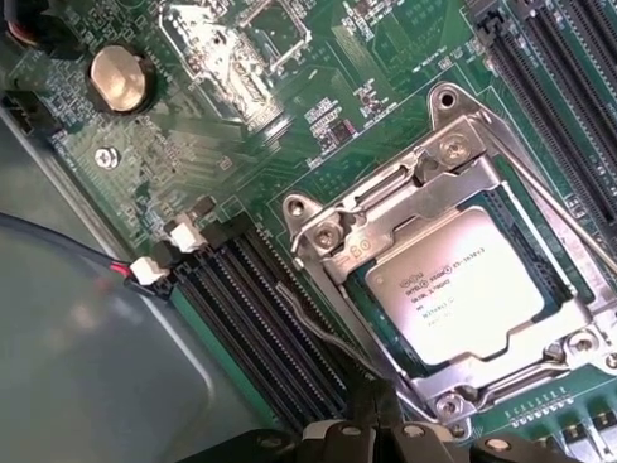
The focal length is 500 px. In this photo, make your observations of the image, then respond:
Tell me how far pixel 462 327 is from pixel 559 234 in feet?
0.129

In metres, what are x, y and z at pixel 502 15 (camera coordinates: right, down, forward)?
(0.047, -0.052, 0.120)

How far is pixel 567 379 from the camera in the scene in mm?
151

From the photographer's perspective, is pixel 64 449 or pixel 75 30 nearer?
pixel 64 449

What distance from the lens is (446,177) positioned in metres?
0.140

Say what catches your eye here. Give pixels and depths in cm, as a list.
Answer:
- cpu [459, 284]: 14.6 cm
- board [168, 170]: 17.3 cm
- green motherboard [308, 106]: 15.4 cm

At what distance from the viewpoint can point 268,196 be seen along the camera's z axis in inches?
6.49

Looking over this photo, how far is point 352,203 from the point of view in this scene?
0.151m

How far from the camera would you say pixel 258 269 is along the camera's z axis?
0.170 m

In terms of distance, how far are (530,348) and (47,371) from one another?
0.459 feet

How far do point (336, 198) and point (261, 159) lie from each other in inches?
1.07

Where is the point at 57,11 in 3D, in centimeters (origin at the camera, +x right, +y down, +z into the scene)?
(-8.3, -7.3, 17.2)

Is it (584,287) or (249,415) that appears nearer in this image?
(584,287)

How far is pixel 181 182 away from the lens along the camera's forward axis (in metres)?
0.172

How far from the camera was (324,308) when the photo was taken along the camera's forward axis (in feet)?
0.550

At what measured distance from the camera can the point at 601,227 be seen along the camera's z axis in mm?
135

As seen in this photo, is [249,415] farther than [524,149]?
Yes
